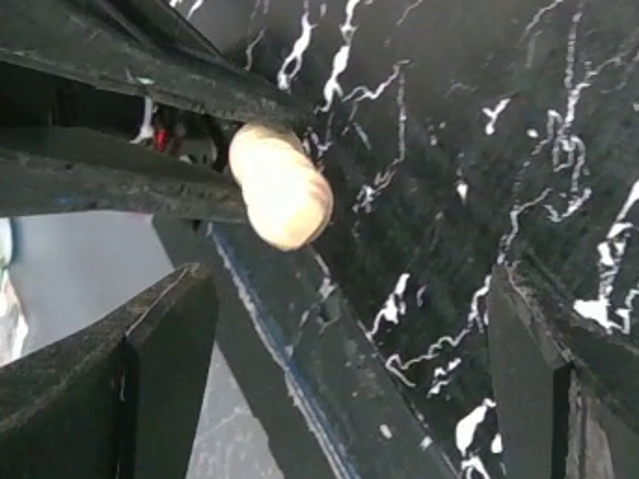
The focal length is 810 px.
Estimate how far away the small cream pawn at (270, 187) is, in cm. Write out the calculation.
Real size ≈ 1.5 cm
Edge pixels: (244, 197), (316, 170)
Apparent size = sqrt((316 - 244)^2 + (197 - 170)^2) = 77 px
Distance = focal length * real size / apparent size = 810 * 1.5 / 77 = 15.8 cm
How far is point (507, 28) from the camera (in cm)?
29.9
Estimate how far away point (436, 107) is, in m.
0.332
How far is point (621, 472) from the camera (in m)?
0.065
